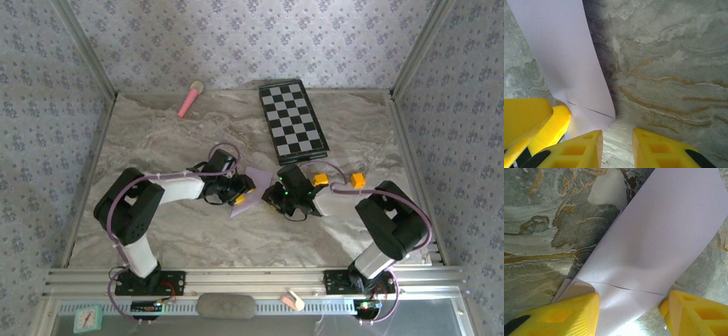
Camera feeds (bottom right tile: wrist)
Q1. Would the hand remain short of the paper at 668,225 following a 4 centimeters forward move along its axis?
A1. No.

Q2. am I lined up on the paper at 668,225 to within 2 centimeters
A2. No.

